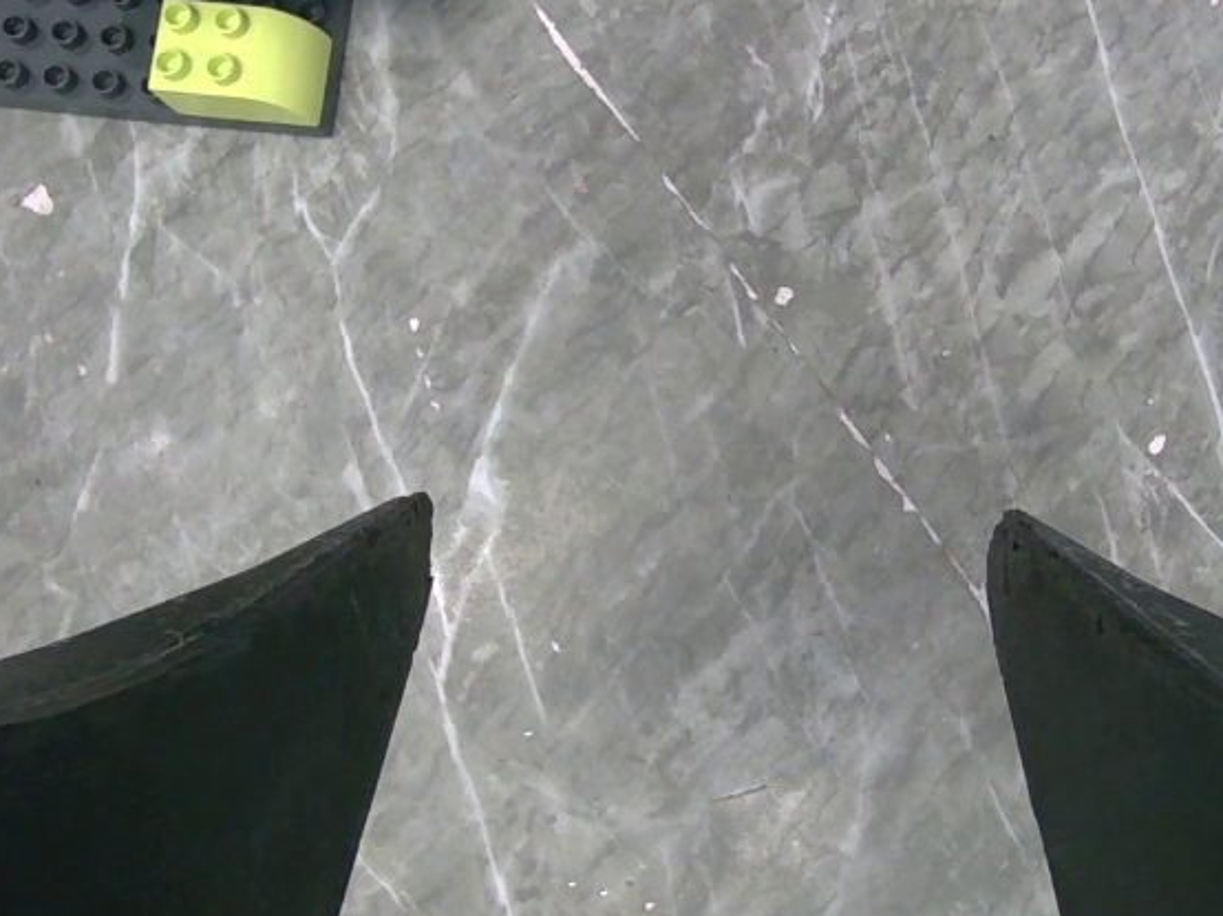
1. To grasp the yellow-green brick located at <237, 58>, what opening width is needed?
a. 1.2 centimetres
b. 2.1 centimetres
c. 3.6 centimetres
c.
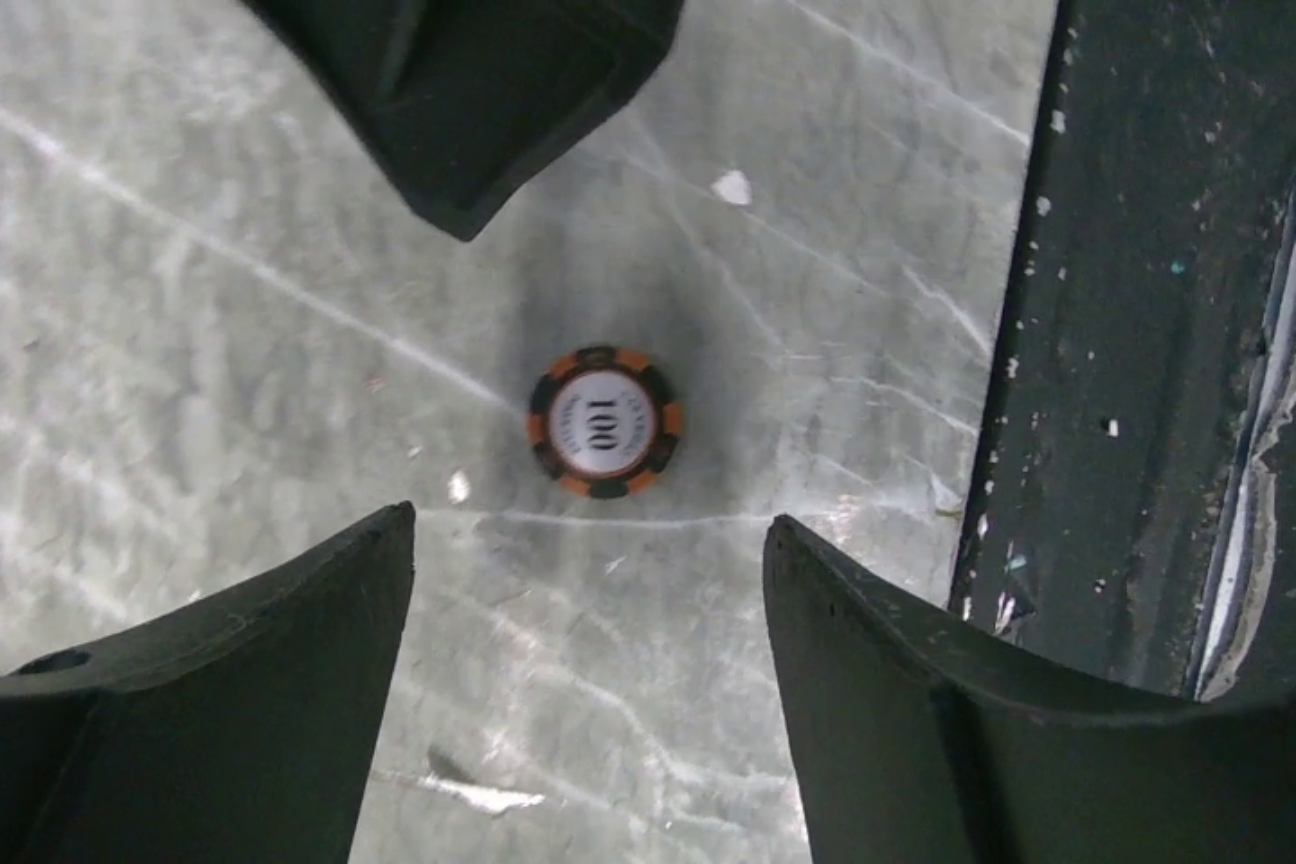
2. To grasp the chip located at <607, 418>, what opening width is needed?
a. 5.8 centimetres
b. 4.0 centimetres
b.
